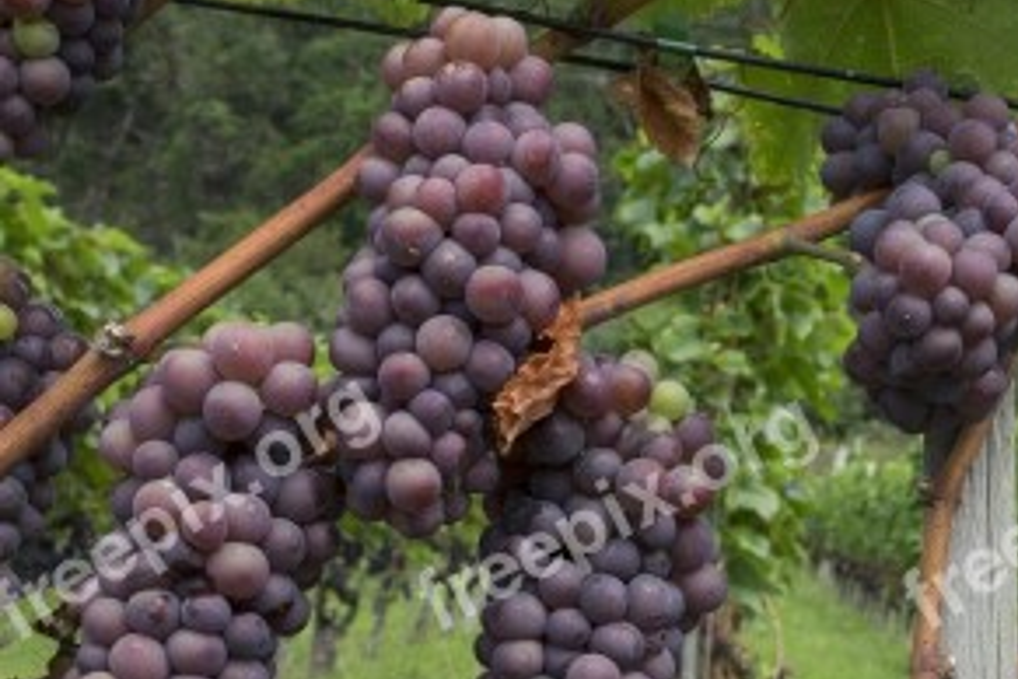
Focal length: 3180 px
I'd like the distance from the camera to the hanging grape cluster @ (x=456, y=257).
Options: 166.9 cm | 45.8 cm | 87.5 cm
87.5 cm
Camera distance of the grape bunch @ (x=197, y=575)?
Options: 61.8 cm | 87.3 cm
87.3 cm
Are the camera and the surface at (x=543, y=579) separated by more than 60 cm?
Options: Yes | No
Yes
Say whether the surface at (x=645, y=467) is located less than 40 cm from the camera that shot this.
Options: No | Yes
No
